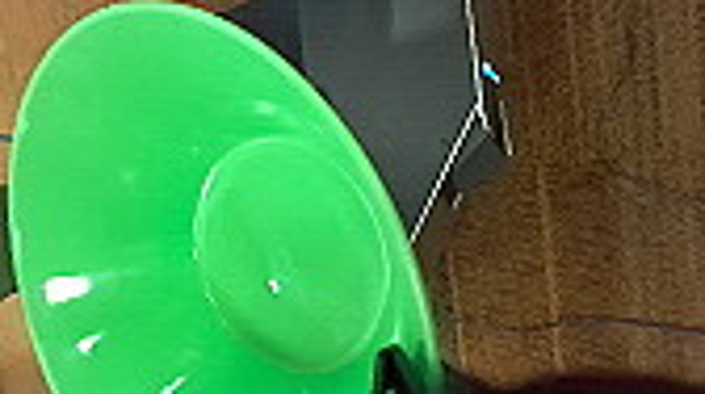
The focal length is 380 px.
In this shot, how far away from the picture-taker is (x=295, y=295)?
6.74 inches

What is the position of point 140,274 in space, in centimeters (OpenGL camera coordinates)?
(-10.4, -3.8, -18.6)

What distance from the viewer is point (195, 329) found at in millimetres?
186

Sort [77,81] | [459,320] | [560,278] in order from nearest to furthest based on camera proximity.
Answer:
[77,81] < [560,278] < [459,320]

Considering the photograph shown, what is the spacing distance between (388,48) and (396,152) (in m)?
0.131

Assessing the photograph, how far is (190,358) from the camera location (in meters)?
0.180

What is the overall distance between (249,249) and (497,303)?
68.9 cm

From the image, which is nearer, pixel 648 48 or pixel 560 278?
pixel 648 48

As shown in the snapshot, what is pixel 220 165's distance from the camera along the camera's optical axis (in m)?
0.179

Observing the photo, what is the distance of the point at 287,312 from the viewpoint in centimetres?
17.4

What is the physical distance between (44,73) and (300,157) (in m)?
0.108

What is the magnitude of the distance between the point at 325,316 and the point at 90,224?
0.391ft

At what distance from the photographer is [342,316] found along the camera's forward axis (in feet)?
0.536

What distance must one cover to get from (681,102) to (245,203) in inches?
27.58

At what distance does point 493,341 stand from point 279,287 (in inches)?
28.18

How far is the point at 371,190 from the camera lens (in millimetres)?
112

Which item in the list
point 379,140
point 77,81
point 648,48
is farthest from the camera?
point 648,48

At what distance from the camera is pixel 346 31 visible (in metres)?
0.496

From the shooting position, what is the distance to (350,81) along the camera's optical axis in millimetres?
495

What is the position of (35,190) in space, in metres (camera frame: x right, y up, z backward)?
(-0.142, 0.003, -0.170)

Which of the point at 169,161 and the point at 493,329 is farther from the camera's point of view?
the point at 493,329

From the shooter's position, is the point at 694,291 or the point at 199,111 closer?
the point at 199,111

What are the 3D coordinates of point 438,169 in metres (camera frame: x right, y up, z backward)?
(0.101, 0.032, -0.443)
